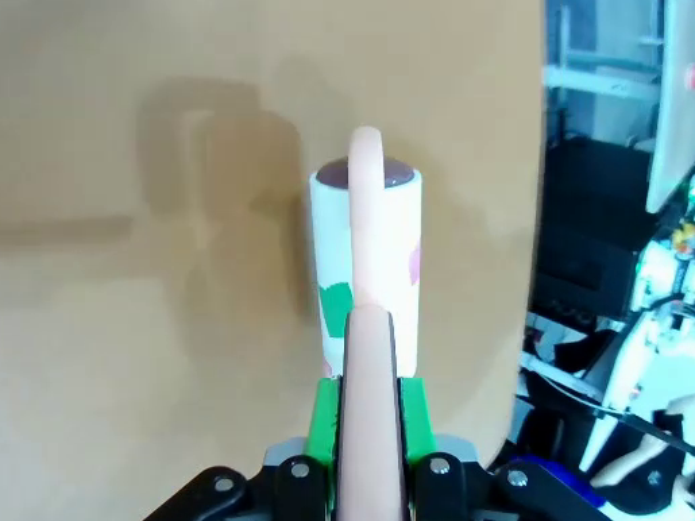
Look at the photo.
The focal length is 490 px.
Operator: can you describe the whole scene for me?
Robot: A gripper with green and black parts reaches in from the bottom toward a white mug-like object with a pale pink handle and coloured patches. It's over a plain tan surface with soft shadows to the left. On the right, past the edge of the surface, there's a cluttered area with dark equipment, white parts and cables.
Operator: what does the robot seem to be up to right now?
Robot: gripping or reaching for a mug
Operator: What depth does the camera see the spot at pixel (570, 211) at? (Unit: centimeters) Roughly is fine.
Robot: 135
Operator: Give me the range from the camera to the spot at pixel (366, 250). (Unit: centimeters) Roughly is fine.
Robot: 15
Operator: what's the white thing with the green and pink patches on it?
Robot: looks like a mug or cup
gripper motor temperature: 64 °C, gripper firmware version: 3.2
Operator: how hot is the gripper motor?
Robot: 64 °C
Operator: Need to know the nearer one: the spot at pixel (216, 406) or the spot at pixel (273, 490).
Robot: spot at pixel (273, 490)
